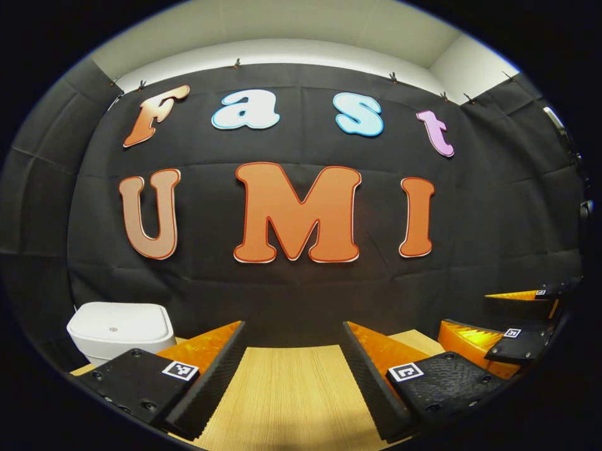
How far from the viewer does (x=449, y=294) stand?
0.603 m

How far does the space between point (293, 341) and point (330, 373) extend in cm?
19.8

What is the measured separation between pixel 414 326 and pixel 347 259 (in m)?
0.441

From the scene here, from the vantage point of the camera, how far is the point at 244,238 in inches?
21.38

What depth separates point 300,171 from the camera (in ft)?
1.848

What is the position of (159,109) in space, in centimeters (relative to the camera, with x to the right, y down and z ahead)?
(-55.4, -53.6, 51.9)

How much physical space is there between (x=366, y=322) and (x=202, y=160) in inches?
31.46

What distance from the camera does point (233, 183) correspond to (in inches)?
21.64

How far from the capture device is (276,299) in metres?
0.553

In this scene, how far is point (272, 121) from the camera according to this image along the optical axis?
0.550 meters

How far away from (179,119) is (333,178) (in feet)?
1.969

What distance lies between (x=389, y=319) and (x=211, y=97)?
110.9 centimetres

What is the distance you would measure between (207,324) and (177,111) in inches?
34.44

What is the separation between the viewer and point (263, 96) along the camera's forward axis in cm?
55.1

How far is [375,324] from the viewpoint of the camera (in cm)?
57.7

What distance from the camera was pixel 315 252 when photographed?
558 millimetres

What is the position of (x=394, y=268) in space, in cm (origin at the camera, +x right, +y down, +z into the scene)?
(29.7, 15.1, 57.1)

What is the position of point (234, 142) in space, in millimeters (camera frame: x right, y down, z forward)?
(-202, -294, 551)
